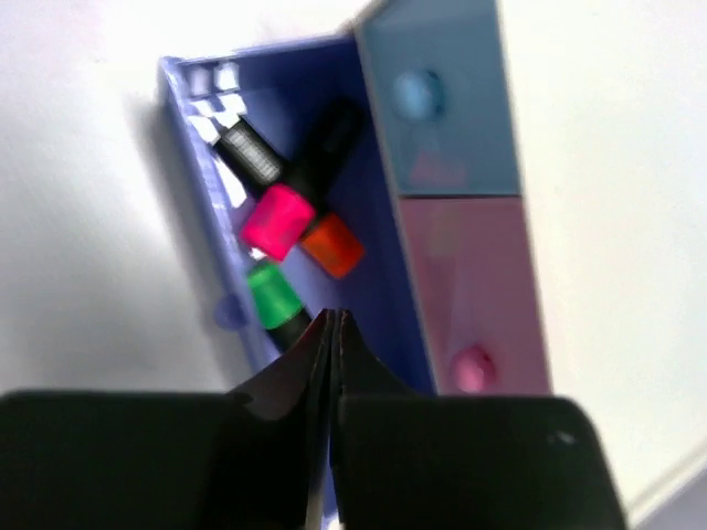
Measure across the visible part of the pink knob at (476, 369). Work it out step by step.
True span: about 1.7 cm
Edges: (453, 369), (495, 369)
Span in the image = 495 - 453 = 42 px
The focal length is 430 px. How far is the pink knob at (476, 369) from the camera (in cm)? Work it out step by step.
Distance = focal length * true span / span in the image = 430 * 1.7 / 42 = 17.4 cm
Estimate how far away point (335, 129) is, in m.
0.251
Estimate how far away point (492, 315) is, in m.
0.168
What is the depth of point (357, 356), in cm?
10.0
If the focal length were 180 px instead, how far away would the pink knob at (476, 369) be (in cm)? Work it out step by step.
Distance = focal length * true span / span in the image = 180 * 1.7 / 42 = 7.3 cm
